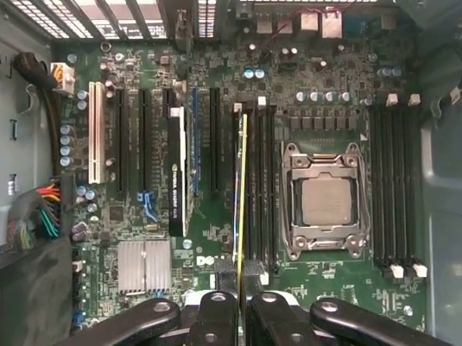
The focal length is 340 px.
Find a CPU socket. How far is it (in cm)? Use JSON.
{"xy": [325, 210], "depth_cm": 29.7}
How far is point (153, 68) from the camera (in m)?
0.30
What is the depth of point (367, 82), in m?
0.31
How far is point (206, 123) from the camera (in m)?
0.30
